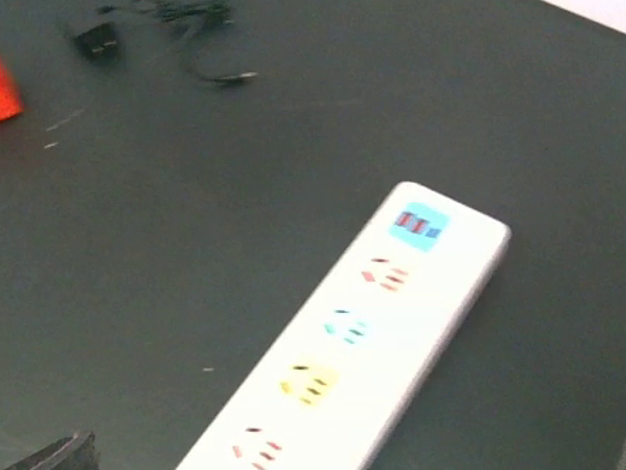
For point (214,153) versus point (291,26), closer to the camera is point (214,153).
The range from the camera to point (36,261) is 408 millimeters.
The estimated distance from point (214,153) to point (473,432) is 285 millimeters.
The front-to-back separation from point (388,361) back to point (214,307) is 66 millimeters.
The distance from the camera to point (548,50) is 478 millimeters.
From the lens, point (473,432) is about 300 millimeters away.
